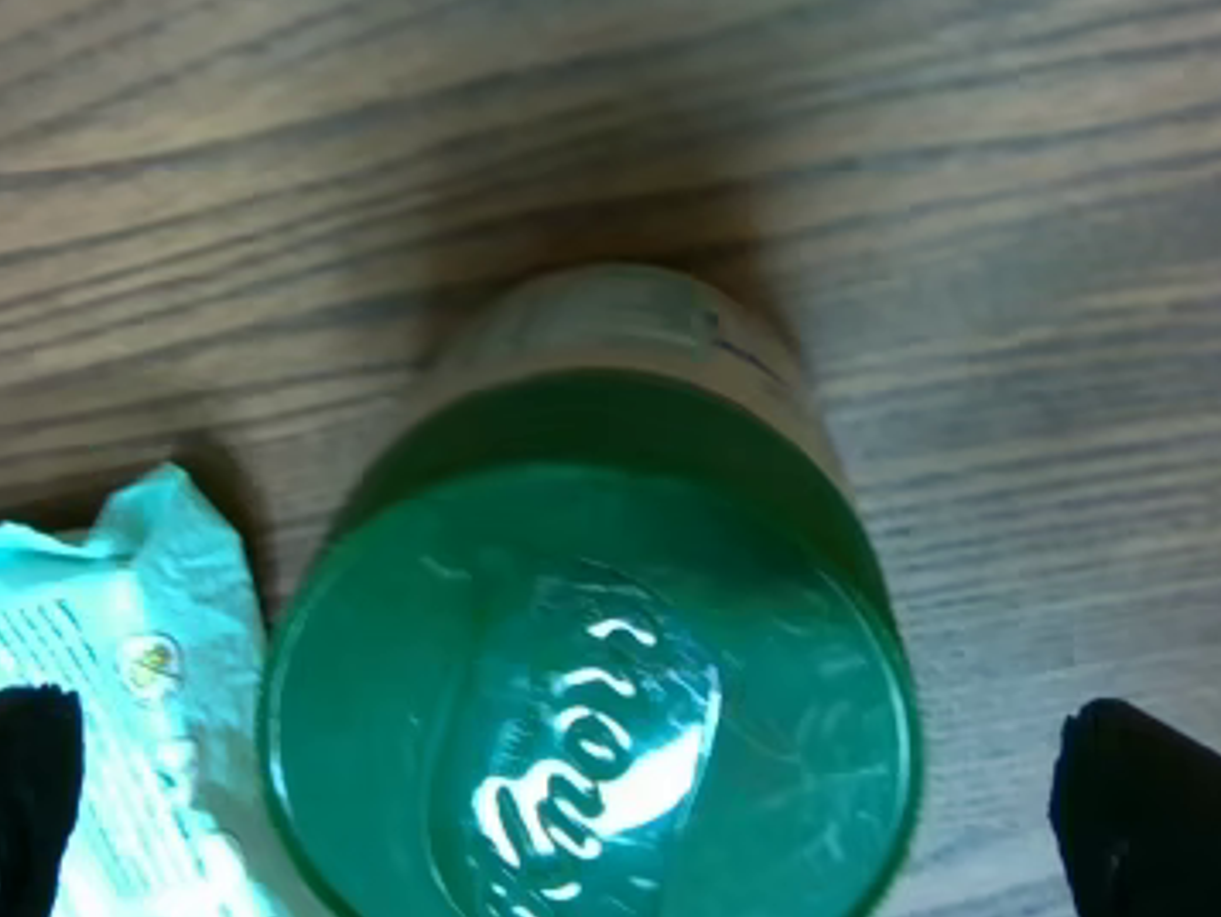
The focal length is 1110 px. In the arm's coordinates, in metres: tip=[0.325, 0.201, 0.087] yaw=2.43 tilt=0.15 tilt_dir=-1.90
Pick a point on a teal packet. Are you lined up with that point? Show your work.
Teal packet: pixel (114, 617)
Spot straight below the gripper: (577, 680)
Gap right in the image ≈ -0.076 m
Gap up in the image ≈ -0.030 m (measured in the arm's xy plane; from this camera angle, the point appears above the landing spot)
Image right, in the arm's axes = (cos(yaw), sin(yaw)) = (cos(2.43), sin(2.43)) = (-0.757, 0.653)
Image up, in the arm's axes = (-sin(yaw), cos(yaw)) = (-0.653, -0.757)
Move = gap right * image right + gap up * image up = -0.076 * (-0.757, 0.653) + (-0.030) * (-0.653, -0.757) = (0.077, -0.027) m
New position = tip + move = (0.325, 0.201) + (0.077, -0.027) = (0.402, 0.174) m
Distance to move = sqrt(0.077^2 + (-0.027)^2) = 0.082 m
Lined up (within 0.02 m)? 0.082 >= 0.02, so no
